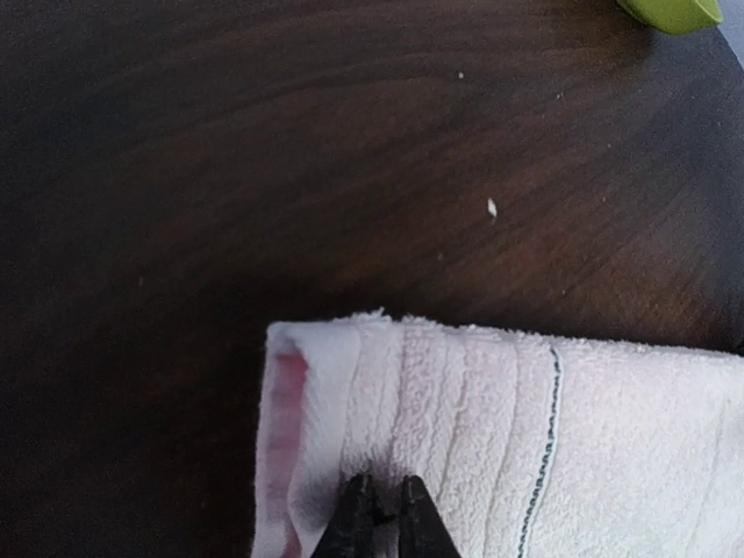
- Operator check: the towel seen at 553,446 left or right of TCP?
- Right.
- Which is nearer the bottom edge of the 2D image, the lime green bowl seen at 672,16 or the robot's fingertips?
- The robot's fingertips.
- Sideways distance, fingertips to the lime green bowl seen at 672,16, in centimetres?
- 18.4 cm right.
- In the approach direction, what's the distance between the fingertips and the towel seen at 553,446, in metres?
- 0.018 m.
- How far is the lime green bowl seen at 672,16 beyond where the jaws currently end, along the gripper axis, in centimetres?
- 15.7 cm.
